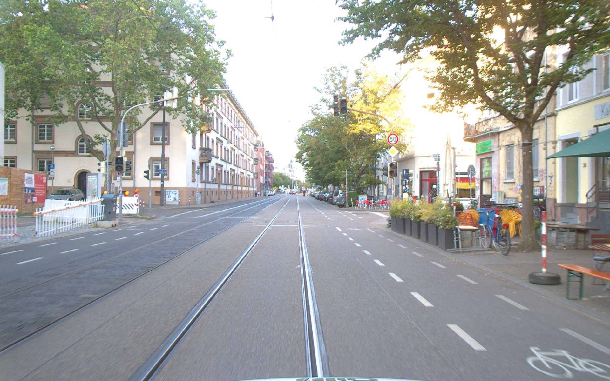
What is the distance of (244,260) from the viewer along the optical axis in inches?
408

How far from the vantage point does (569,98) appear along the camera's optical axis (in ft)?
67.9

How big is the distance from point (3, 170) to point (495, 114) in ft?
85.6

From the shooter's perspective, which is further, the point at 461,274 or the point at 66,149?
the point at 66,149

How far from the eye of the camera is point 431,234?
16548mm

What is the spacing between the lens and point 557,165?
69.5 ft

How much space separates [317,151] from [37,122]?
3568 centimetres

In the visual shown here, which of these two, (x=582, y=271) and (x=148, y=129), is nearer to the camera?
(x=582, y=271)

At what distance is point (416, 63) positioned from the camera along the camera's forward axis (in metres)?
13.9

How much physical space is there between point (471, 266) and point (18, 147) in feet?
160

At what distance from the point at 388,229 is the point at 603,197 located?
7.63 m

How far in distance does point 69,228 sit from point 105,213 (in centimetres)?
401

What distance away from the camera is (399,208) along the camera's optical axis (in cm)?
2051

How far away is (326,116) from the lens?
48560 millimetres

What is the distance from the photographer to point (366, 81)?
45.3 meters

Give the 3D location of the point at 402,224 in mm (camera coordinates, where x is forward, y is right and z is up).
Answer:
(20376, 3686, -1391)

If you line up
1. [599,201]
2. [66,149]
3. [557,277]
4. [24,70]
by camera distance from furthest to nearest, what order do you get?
[66,149] > [24,70] > [599,201] > [557,277]

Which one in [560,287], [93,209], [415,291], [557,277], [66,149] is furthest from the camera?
[66,149]

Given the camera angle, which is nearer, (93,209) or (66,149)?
(93,209)

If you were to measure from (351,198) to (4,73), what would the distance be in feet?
98.8

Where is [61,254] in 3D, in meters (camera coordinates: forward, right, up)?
(11.41, -5.53, -1.42)

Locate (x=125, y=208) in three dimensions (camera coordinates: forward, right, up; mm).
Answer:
(27043, -9759, -1040)

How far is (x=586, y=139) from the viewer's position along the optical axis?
8.14 m
